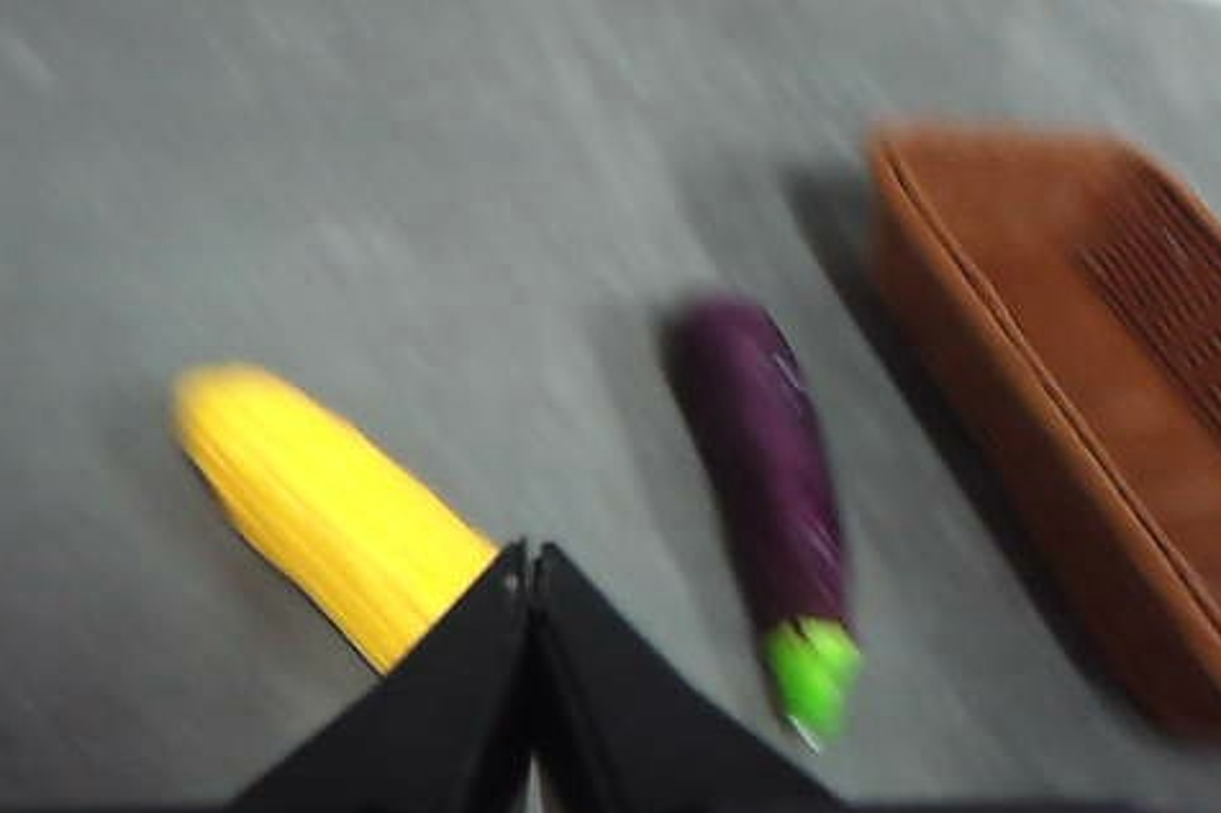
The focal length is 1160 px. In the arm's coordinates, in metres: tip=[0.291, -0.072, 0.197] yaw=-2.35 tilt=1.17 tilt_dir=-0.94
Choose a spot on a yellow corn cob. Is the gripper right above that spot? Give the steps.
Yellow corn cob: pixel (324, 506)
Going straight down, the gripper lands: below the picture
Offset right in the picture ≈ -0.003 m
Offset up in the picture ≈ 0.118 m
Picture right, in the arm's axes = (cos(yaw), sin(yaw)) = (cos(-2.35), sin(-2.35)) = (-0.703, -0.711)
Picture up, in the arm's axes = (-sin(yaw), cos(yaw)) = (0.711, -0.703)
Move = offset right · picture right + offset up · picture up = -0.003 · (-0.703, -0.711) + 0.118 · (0.711, -0.703) = (0.086, -0.081) m
Goal = tip + move = (0.291, -0.072) + (0.086, -0.081) = (0.377, -0.153) m
Distance to move = √(0.086² + (-0.081)²) = 0.118 m
Lined up (within 0.02 m)? 0.118 ≥ 0.02, so no
